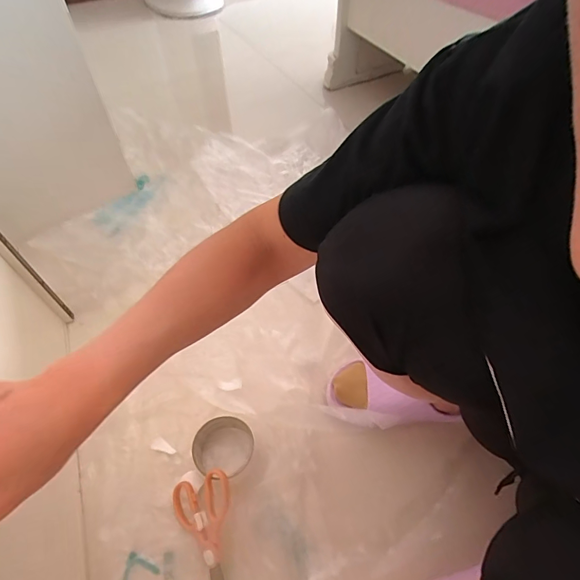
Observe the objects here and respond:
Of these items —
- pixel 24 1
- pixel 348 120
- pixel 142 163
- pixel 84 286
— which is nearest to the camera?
pixel 24 1

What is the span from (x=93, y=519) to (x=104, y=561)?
47mm

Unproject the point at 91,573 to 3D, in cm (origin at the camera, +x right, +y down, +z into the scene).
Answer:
(-22.0, 31.3, 43.3)

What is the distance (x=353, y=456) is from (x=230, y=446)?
16.6cm

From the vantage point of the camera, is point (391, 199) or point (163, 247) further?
point (163, 247)

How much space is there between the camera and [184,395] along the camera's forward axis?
0.552 meters

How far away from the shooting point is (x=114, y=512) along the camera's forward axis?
0.474 meters

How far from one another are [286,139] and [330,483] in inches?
27.53

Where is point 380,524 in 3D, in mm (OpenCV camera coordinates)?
(110, 285, 477)

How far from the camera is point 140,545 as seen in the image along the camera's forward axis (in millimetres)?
460

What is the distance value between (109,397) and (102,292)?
1.410ft

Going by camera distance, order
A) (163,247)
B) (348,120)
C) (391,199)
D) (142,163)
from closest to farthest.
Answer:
1. (391,199)
2. (163,247)
3. (142,163)
4. (348,120)

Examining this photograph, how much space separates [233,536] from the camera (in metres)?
0.457

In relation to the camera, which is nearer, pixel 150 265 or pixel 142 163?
pixel 150 265

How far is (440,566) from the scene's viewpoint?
437 millimetres

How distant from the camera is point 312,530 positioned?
0.468 m

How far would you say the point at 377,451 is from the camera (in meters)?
0.527

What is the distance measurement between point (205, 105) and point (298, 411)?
1.021m

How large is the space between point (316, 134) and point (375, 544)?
2.733ft

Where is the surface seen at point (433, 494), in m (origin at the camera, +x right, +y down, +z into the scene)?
(0.180, 0.257, 0.494)

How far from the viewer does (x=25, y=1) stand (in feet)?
1.436

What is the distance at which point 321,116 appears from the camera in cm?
92.9
